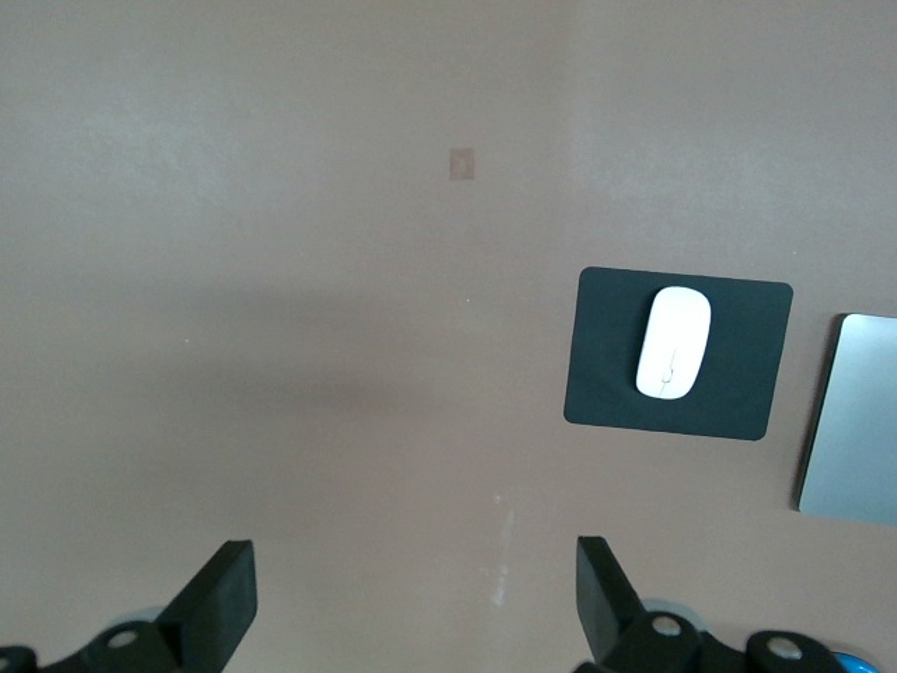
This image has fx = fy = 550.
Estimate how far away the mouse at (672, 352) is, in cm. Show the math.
True size ≈ 11.3 cm
Edges: (661, 399), (688, 287)
Size in pixels = sqrt((688 - 661)^2 + (399 - 287)^2) = 115 px
Distance = focal length * true size / size in pixels = 550 * 11.3 / 115 = 54.0 cm
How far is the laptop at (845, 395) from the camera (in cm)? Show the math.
True size ≈ 21.5 cm
Edges: (845, 314), (845, 519)
Size in pixels = 519 - 314 = 205 px
Distance = focal length * true size / size in pixels = 550 * 21.5 / 205 = 57.7 cm
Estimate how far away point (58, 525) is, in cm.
63.9
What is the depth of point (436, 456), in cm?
58.6
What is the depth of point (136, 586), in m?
0.647
